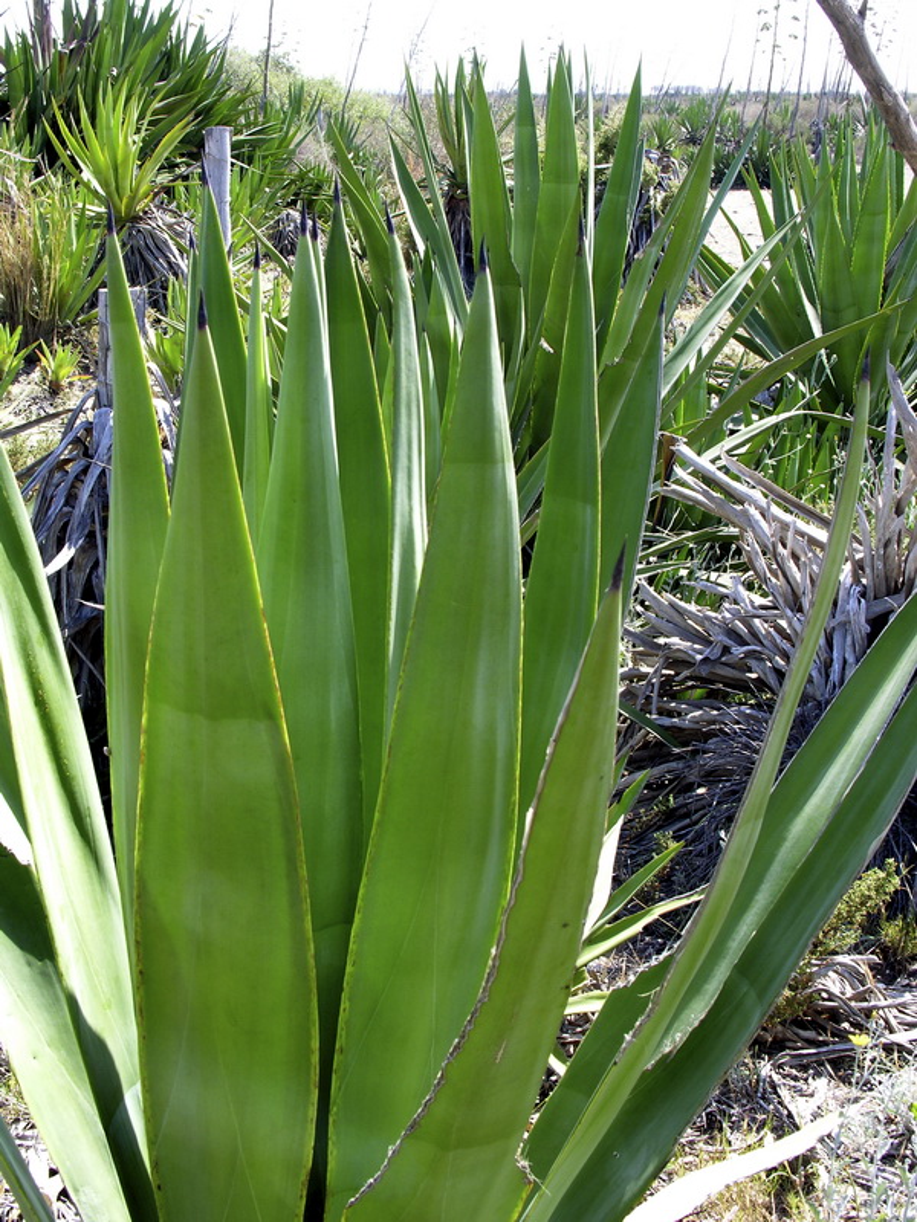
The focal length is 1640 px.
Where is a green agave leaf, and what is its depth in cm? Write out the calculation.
Location: (318, 637)
Opposite edges: (300, 240), (324, 1102)
Size in the image = √((324 - 300)² + (1102 - 240)²) = 862 px
Physical size ≈ 90.0 cm
Depth = focal length · physical size / size in the image = 1640 · 90.0 / 862 = 171.2 cm
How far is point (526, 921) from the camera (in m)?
1.514
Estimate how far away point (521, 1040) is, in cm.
155.1
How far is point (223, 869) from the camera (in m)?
1.593
